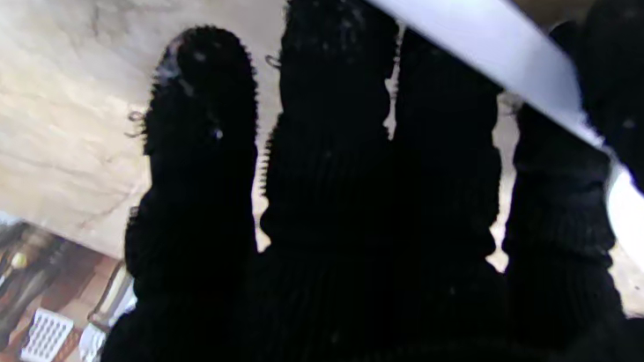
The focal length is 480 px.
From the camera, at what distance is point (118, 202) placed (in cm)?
28.9

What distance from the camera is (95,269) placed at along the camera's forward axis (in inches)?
21.87

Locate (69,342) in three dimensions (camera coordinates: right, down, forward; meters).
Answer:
(-0.240, 0.153, 0.524)

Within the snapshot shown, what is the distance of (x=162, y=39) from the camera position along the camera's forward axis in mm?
139

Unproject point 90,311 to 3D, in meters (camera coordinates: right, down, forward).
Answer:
(-0.229, 0.128, 0.539)

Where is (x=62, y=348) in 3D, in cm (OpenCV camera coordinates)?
(-24.4, 15.7, 52.1)

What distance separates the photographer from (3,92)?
0.210m

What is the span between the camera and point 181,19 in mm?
128

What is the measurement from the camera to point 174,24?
13.0 cm

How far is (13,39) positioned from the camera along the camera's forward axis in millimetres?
167

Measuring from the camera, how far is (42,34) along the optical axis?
15.9 centimetres

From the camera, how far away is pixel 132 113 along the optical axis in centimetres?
18.6
